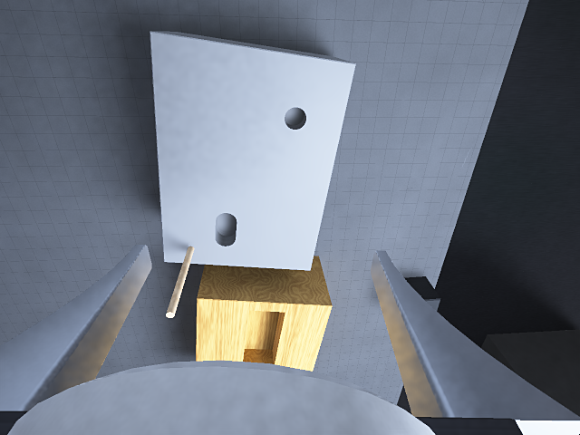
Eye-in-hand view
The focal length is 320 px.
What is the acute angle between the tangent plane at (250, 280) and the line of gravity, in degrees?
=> Approx. 0 degrees
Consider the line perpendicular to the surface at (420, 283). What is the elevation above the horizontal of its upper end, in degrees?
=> Approx. 0 degrees
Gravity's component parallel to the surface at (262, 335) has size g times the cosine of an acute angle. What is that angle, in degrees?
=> Approx. 90 degrees
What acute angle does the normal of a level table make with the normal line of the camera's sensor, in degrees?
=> Approx. 30 degrees
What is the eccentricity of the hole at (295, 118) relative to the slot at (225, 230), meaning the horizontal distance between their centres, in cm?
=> Approx. 8 centimetres
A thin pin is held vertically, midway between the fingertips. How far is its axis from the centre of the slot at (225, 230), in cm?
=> Approx. 4 centimetres
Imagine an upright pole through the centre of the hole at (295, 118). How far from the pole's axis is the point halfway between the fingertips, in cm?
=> Approx. 4 centimetres
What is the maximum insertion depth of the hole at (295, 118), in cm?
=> Approx. 1 centimetre
